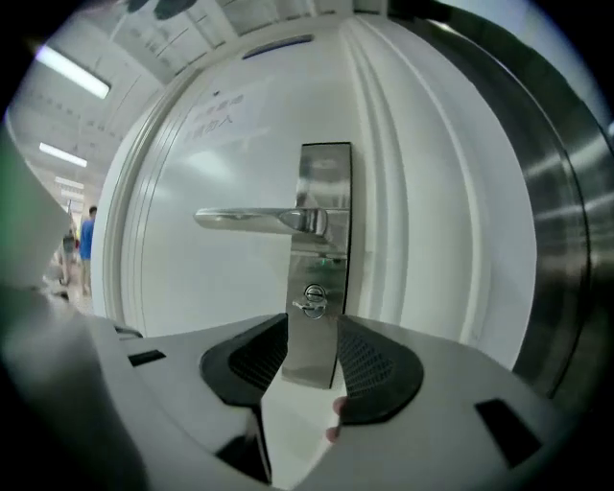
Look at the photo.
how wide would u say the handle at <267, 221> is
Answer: 0.8 inches
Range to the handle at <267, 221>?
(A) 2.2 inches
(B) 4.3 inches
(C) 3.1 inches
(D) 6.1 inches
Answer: B
